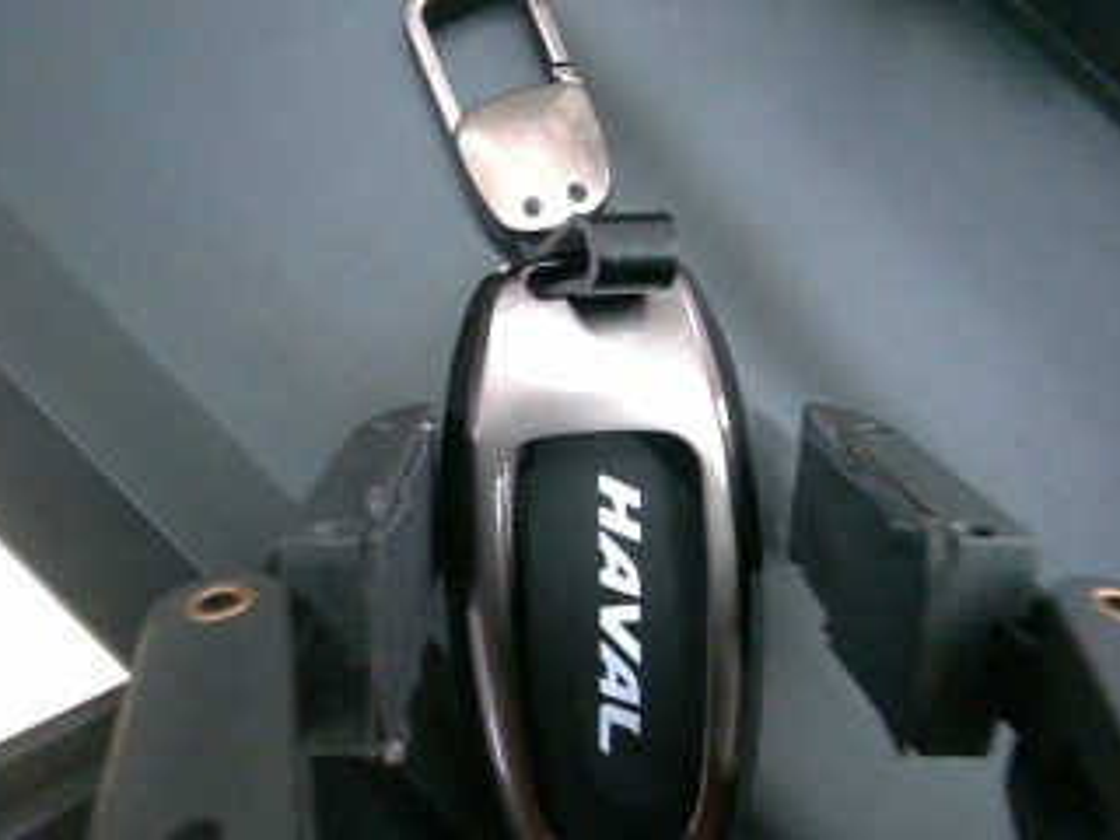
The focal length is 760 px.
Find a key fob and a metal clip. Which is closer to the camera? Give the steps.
Key fob: at (596, 488), depth ≈ 8.2 cm
Metal clip: at (530, 138), depth ≈ 11.1 cm
Compare the depths: 8.2 < 11.1
Closer: key fob
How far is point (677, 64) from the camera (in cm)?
11.6
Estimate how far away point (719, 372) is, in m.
0.083
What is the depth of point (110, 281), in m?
0.113
